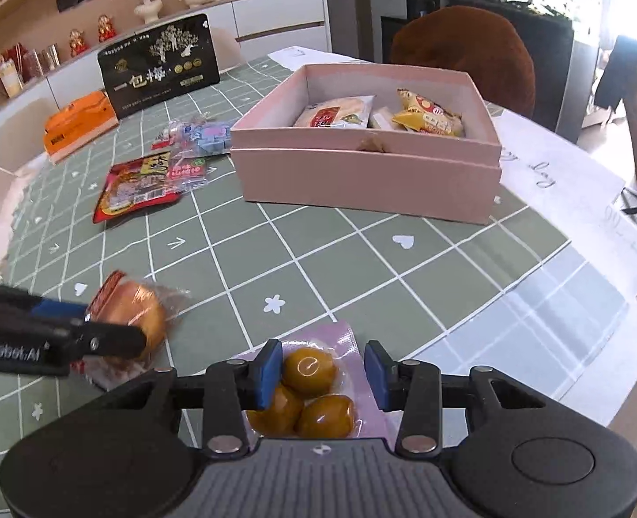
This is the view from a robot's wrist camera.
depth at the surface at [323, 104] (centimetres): 34.6
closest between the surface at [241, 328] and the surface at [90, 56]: surface at [241, 328]
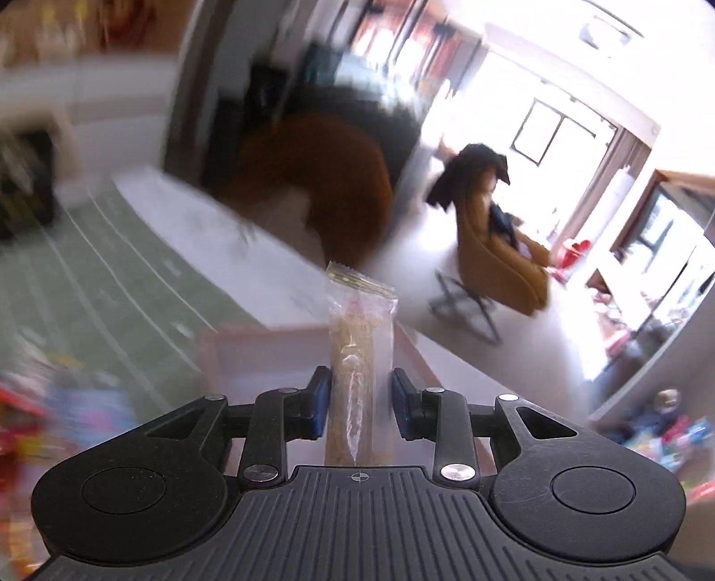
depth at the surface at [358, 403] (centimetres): 13.3
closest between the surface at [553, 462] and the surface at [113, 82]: surface at [553, 462]
